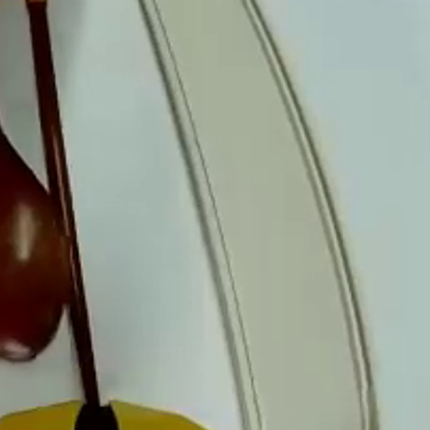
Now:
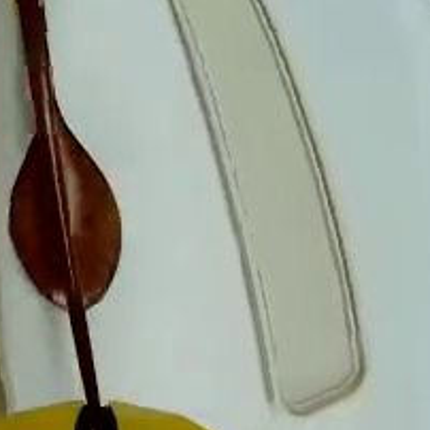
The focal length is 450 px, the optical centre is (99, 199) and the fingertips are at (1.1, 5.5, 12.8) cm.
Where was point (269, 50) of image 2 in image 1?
[257, 42]
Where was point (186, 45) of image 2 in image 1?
[153, 36]
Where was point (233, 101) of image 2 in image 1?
[207, 94]
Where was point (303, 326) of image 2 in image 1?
[299, 381]
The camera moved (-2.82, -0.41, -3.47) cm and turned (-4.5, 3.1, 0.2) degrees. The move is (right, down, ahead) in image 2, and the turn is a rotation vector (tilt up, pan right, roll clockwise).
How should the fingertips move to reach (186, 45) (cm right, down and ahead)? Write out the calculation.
Same point in image 1: (153, 36)
Lens distortion: large, but it has little effect on this depth
Corrected for the turn = (153, 36) rotated by (4.5, -3.1, -0.2) degrees = (129, -4)
Shift in x = 129 - 186 = -57 px
Pixels from centre = 129 - 99 = 30 px
Depth = (focal length × move right - pixels from centre × move ahead) / shift = (450 × (-2.82) - 30 × (-3.47)) / (-57) = (-1269 - (-104.1)) / (-57) = -1164.9 / (-57) = 20.4 cm
Right of the camera ≈ 4.2 cm
Down from the camera ≈ -7.4 cm
Offset = (right, down, depth) - fingertips = (4.2, -7.4, 20.4) - (1.1, 5.5, 12.8) = (3.1, -12.9, 7.6) cm
If I closed now, would that point be between the fingertips? no
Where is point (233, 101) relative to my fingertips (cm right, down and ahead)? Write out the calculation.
Same point in image 1: (207, 94)
Lens distortion: small
Corrected for the turn = (207, 94) rotated by (4.5, -3.1, -0.2) degrees = (183, 57)
Shift in x = 183 - 233 = -50 px
Pixels from centre = 183 - 99 = 84 px
Depth = (focal length × move right - pixels from centre × move ahead) / shift = (450 × (-2.82) - 84 × (-3.47)) / (-50) = (-1269 - (-291.48)) / (-50) = -977.52 / (-50) = 19.6 cm
Right of the camera ≈ 6.1 cm
Down from the camera ≈ -4.5 cm
Offset = (right, down, depth) - fingertips = (6.1, -4.5, 19.6) - (1.1, 5.5, 12.8) = (5.0, -10.0, 6.8) cm
If I closed now, would that point be between the fingertips? no
